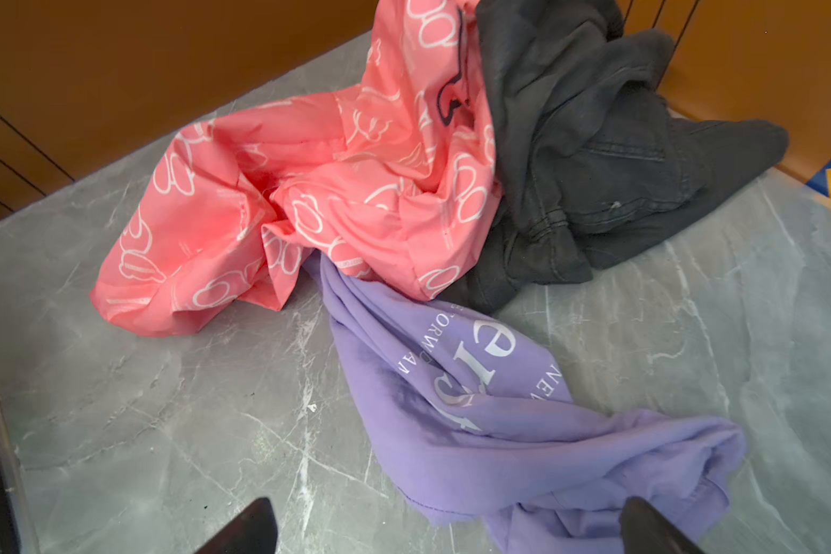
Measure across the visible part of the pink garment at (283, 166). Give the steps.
True span: about 24.0 cm
Edge pixels: (147, 186), (493, 137)
Span in pixels = sqrt((493 - 147)^2 + (186 - 137)^2) = 349 px
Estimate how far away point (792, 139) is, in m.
0.40
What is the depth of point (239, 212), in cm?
25.8
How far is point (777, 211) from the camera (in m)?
0.37
